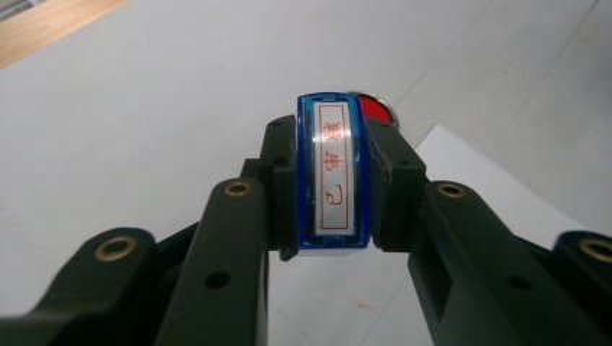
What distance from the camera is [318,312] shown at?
205mm

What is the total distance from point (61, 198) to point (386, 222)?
252 millimetres

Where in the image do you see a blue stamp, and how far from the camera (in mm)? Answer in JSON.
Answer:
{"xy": [332, 173], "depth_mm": 100}

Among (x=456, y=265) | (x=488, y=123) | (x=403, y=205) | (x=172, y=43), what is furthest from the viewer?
(x=172, y=43)

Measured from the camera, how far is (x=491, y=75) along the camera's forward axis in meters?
0.311

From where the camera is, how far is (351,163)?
10.1cm

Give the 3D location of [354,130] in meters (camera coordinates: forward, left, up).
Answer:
(0.104, -0.017, 0.014)

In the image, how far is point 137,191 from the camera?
0.784 feet

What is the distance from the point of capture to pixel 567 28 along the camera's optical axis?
1.144ft

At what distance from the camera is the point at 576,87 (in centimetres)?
30.9

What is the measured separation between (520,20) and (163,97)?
39.3 centimetres

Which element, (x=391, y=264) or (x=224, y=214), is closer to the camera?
(x=224, y=214)

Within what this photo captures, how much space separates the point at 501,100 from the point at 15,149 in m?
0.429

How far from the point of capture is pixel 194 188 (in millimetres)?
242

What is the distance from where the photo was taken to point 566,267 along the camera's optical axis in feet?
0.204

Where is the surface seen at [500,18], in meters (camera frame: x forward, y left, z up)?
(0.353, -0.223, 0.176)

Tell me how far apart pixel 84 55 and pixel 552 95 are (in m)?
0.458

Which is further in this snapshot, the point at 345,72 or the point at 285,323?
the point at 345,72
